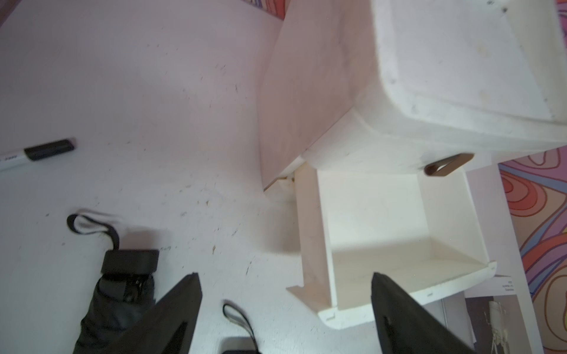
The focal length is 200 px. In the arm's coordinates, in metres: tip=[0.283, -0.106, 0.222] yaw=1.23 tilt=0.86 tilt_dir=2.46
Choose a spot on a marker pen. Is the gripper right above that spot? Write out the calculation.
Marker pen: pixel (56, 148)
Where the gripper would land: (231, 260)
Error right in the picture ≈ -0.219 m
Error up in the picture ≈ 0.124 m
Picture right, in the arm's axes = (cos(yaw), sin(yaw)) = (cos(1.23), sin(1.23)) = (0.334, 0.942)
Picture up, in the arm's axes = (-sin(yaw), cos(yaw)) = (-0.942, 0.334)
Move = error right × picture right + error up × picture up = -0.219 × (0.334, 0.942) + 0.124 × (-0.942, 0.334) = (-0.190, -0.165) m
Goal = tip + move = (0.283, -0.106) + (-0.190, -0.165) = (0.093, -0.271) m
Length of the move = √((-0.190)² + (-0.165)²) = 0.252 m
Lined up (within 0.02 m)? 0.252 ≥ 0.02, so no
